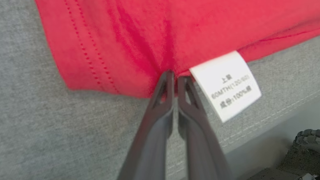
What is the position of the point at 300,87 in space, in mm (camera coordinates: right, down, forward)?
(122, -2, 167)

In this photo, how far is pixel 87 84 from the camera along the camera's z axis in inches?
3.99

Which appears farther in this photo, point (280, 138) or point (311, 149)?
point (280, 138)

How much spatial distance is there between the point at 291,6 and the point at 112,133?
14.7 centimetres

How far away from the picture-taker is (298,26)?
13.9 centimetres

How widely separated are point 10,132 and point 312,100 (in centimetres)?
22.8

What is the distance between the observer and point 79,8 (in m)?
0.097

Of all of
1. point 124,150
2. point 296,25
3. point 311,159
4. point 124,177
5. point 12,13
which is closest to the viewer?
point 124,177

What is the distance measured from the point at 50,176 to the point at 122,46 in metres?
0.073

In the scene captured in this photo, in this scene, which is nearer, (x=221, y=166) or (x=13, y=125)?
(x=221, y=166)

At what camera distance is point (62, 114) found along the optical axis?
100 millimetres

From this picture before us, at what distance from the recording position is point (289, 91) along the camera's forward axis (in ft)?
0.532

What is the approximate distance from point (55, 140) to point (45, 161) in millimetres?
11

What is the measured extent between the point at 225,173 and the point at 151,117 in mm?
30

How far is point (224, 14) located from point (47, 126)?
11.4cm

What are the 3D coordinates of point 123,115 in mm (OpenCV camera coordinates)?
(-20, 14, 111)

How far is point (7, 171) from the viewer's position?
0.094 meters

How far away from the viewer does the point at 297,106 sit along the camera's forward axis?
6.74 inches

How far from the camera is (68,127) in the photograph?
0.102 metres

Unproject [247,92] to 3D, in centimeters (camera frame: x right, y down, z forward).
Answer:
(4.1, 0.1, 9.3)

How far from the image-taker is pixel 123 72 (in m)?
0.103

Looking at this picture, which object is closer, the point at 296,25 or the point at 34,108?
the point at 34,108

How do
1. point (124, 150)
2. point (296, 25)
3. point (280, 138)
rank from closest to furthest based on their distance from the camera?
point (124, 150), point (296, 25), point (280, 138)
